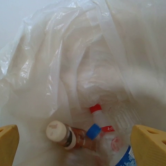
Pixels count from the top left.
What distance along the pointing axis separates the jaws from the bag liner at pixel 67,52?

0.106m

